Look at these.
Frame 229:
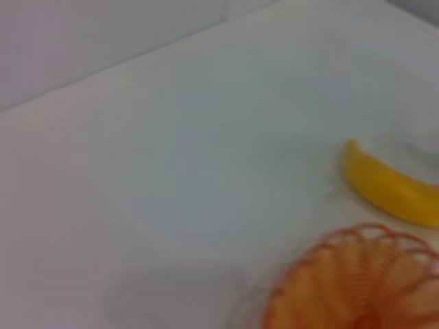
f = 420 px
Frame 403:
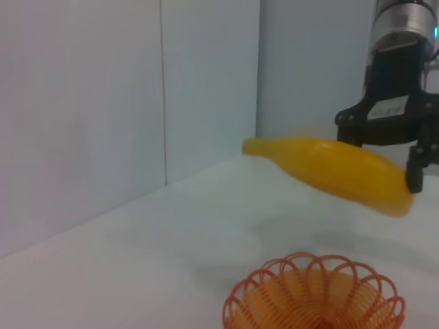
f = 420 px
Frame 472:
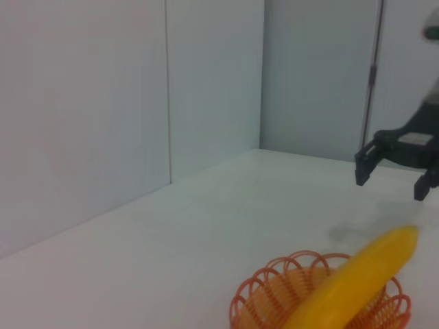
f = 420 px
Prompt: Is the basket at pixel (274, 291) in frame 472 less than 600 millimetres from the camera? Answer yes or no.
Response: yes

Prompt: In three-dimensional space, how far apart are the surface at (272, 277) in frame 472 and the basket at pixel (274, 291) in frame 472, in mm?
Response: 17 millimetres

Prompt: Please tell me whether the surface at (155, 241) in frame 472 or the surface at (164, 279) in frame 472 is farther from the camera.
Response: the surface at (155, 241) in frame 472

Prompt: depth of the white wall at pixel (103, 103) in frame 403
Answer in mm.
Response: 641 millimetres

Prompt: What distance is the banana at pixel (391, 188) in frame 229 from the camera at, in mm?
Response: 428 millimetres

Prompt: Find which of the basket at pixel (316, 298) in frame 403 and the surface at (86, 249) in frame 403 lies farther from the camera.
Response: the surface at (86, 249) in frame 403

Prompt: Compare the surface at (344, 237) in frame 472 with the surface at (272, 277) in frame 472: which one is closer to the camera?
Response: the surface at (272, 277) in frame 472

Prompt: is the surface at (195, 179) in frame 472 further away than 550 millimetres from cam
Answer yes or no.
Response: yes

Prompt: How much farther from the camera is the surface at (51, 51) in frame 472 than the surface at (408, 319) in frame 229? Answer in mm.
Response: 213 millimetres

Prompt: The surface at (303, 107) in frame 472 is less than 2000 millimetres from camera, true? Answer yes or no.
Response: yes

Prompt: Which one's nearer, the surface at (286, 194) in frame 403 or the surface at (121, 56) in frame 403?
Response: the surface at (121, 56) in frame 403

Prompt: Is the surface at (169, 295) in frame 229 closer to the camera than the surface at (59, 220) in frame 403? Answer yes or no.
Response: yes

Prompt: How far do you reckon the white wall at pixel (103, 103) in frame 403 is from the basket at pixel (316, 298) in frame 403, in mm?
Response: 419 millimetres

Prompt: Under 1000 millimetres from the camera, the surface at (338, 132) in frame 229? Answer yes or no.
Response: yes

